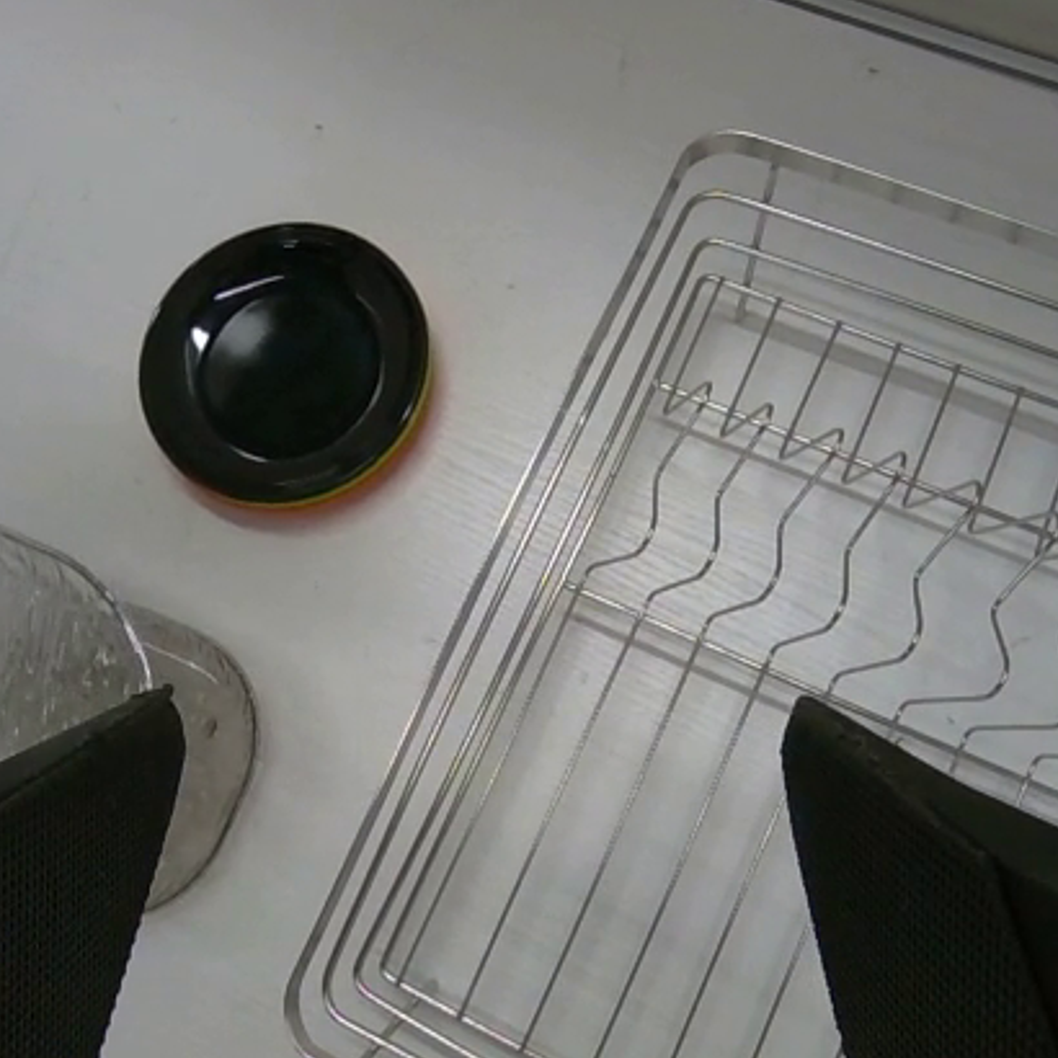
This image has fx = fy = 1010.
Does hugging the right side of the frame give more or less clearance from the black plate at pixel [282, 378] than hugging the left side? more
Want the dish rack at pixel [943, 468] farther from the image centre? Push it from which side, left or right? left
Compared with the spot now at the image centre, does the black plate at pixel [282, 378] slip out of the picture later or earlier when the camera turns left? later
